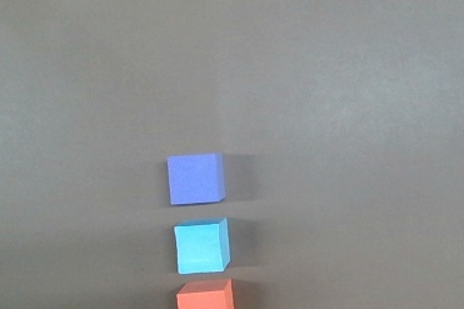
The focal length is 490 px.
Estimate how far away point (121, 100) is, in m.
0.647
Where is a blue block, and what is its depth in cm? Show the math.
Pixel: (203, 240)
Edges: (200, 221), (204, 272)
Apparent size = sqrt((204 - 200)**2 + (272 - 221)**2) = 51 px
True size ~ 6.5 cm
Distance = focal length * true size / apparent size = 490 * 6.5 / 51 = 62.5 cm
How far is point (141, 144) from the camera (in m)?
0.653
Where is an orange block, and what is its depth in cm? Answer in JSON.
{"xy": [205, 307], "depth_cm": 61.8}
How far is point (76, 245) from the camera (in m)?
0.671
